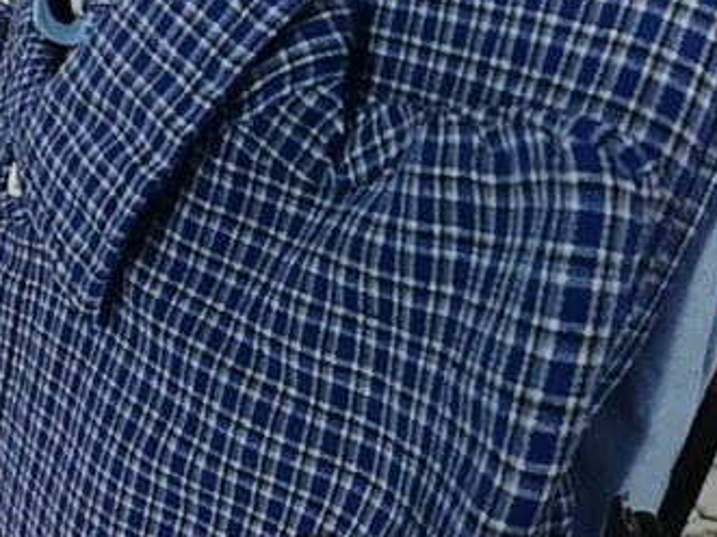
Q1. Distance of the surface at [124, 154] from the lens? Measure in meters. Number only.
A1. 0.145

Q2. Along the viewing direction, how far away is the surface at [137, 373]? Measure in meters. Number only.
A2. 0.152

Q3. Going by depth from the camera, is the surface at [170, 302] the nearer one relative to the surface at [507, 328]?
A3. no

